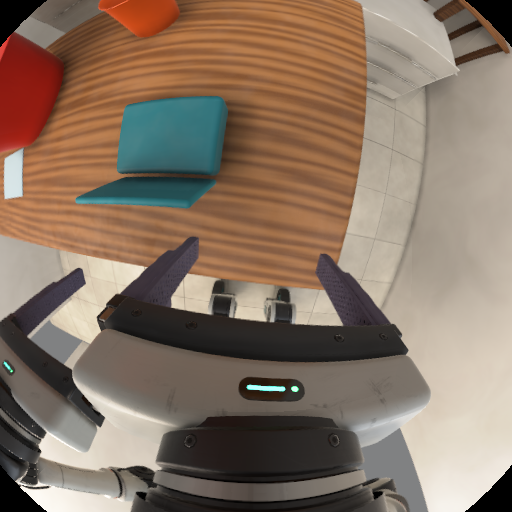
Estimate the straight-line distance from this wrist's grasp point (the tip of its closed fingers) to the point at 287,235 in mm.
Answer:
92

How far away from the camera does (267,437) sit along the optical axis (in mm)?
29

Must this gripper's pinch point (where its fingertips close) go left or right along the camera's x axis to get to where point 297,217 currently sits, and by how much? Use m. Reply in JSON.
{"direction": "right", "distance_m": 0.056}

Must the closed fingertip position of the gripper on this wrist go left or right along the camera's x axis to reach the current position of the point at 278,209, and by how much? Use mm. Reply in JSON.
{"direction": "right", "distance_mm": 28}

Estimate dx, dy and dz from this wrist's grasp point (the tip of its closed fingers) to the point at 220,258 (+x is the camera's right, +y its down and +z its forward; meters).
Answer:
(-0.057, 0.004, 0.090)

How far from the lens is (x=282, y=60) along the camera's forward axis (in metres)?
0.185

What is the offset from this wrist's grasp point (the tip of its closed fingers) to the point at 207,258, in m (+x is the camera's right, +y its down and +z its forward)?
(-0.077, 0.004, 0.091)

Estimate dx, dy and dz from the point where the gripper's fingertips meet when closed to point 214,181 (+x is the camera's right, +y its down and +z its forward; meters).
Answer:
(-0.053, -0.089, 0.017)

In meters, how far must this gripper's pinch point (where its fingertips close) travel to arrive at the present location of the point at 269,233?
0.083

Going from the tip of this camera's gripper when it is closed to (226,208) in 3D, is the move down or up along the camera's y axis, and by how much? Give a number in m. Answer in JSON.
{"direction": "up", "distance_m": 0.066}

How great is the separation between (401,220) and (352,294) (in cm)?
134.4

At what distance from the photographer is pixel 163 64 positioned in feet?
0.593

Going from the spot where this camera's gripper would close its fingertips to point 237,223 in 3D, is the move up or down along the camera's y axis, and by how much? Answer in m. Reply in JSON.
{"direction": "up", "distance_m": 0.045}

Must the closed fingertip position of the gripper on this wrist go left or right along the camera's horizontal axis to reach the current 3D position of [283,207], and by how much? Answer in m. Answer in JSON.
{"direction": "right", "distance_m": 0.035}

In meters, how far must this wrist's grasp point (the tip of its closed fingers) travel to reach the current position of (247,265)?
0.097

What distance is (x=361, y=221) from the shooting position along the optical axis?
109.4cm

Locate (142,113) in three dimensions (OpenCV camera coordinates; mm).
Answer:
(-141, -177, 174)

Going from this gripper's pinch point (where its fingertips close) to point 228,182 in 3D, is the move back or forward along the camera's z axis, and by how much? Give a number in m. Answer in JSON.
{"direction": "forward", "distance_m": 0.049}

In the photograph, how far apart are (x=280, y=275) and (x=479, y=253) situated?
107.2 cm

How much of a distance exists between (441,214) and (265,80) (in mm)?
1249
